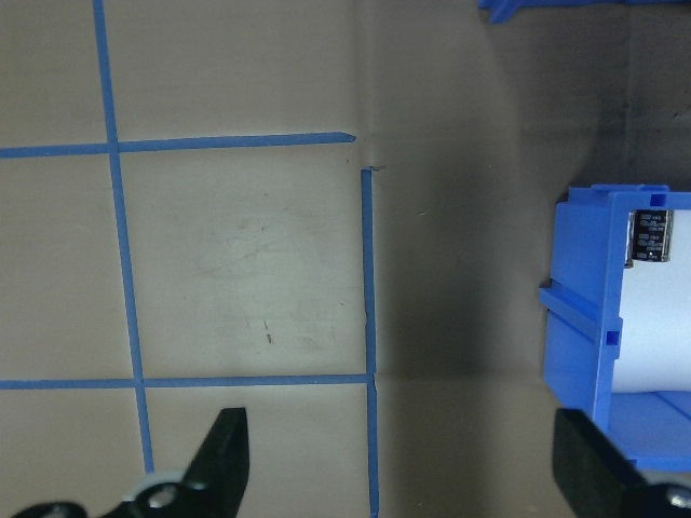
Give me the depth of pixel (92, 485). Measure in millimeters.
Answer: 541 millimeters.
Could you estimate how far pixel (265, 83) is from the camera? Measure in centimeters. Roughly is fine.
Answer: 46 centimeters.
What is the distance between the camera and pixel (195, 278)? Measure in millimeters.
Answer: 496 millimeters.
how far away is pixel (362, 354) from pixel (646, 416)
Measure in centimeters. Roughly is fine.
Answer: 26 centimeters.
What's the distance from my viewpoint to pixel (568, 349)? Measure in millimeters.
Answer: 434 millimeters.
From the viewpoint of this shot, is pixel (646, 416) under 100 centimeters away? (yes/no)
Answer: Yes.
